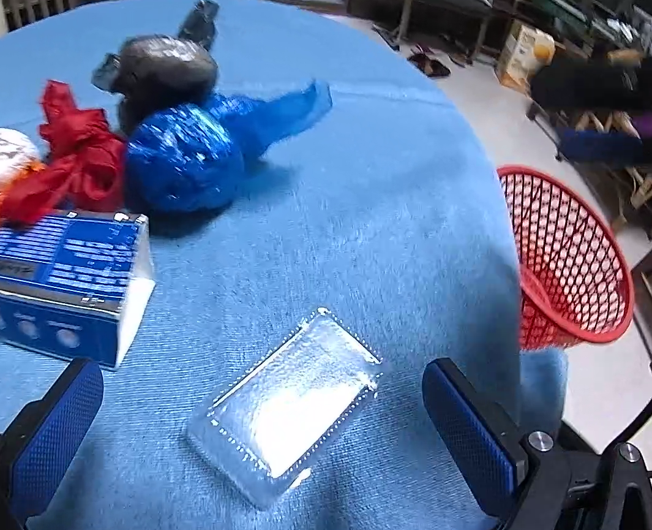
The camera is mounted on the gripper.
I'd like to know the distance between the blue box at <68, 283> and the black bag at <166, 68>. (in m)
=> roughly 0.130m
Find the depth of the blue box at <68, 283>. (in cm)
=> roughly 15.1cm
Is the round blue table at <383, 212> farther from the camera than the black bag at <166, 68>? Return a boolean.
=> true
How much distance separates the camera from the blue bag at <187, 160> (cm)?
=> roughly 19.0cm
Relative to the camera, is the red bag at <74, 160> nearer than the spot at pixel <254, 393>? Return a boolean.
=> false
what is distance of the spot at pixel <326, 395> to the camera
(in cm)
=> roughly 14.3cm
